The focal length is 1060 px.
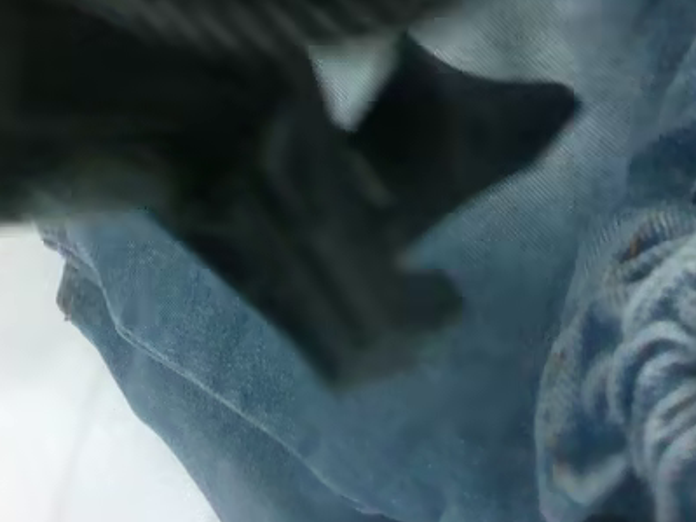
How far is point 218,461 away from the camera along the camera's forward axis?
0.349 m

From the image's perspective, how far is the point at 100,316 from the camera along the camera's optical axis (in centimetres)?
41.3

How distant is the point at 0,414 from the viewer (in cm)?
48.3

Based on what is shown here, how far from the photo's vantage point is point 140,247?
37.8 centimetres

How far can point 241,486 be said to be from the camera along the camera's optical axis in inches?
13.36

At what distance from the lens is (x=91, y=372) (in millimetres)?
446

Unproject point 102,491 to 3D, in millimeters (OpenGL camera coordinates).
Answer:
(-101, -95, -431)

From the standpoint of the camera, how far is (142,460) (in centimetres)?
41.7

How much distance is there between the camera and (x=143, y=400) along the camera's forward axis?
1.261 feet

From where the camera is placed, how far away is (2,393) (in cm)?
48.4
